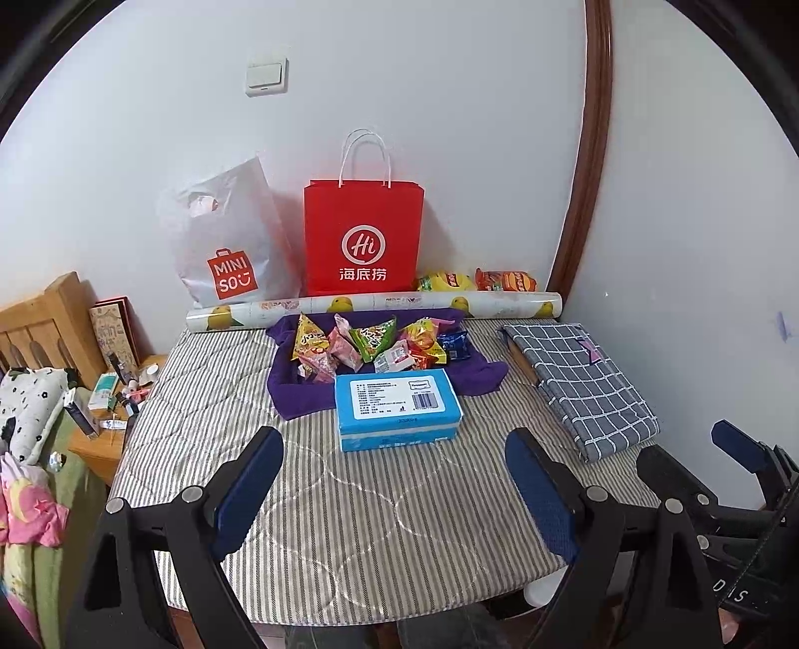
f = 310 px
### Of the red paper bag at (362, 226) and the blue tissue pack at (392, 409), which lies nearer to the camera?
The blue tissue pack

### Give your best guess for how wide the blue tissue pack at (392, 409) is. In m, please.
0.099 meters

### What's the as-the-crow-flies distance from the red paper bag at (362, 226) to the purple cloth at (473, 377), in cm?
34.7 centimeters

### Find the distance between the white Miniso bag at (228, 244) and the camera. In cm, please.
49.1 centimeters

